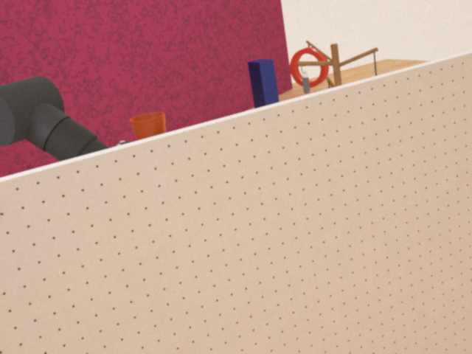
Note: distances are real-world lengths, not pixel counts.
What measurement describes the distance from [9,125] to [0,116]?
0.022 m

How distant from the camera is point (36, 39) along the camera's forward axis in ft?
12.275

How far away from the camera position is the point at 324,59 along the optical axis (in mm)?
1474

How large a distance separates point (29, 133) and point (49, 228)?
0.678 feet

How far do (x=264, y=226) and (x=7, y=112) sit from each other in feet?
1.393

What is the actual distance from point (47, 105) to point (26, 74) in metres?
3.035

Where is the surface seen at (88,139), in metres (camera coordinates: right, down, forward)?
(-0.228, -0.057, 0.889)

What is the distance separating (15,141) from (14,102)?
6.2 cm

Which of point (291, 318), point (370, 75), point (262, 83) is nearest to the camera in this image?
point (291, 318)

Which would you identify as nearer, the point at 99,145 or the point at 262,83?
the point at 99,145

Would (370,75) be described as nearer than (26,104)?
No

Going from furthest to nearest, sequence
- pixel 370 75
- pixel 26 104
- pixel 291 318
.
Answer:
pixel 370 75, pixel 291 318, pixel 26 104

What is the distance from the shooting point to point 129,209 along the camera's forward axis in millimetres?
796

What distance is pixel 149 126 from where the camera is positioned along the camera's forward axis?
4.408 feet

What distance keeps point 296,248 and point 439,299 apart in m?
0.376

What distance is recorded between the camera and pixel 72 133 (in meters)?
0.886

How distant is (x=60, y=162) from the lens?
754 millimetres

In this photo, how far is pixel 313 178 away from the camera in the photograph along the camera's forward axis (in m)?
0.928

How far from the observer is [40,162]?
12.527ft

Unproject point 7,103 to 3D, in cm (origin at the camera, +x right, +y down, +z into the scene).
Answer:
(-33.8, -10.8, 85.1)

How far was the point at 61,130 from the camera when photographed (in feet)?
2.899

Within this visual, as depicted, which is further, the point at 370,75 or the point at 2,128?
the point at 370,75

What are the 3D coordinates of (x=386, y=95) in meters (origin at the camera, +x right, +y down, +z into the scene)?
(0.252, -0.136, 0.961)
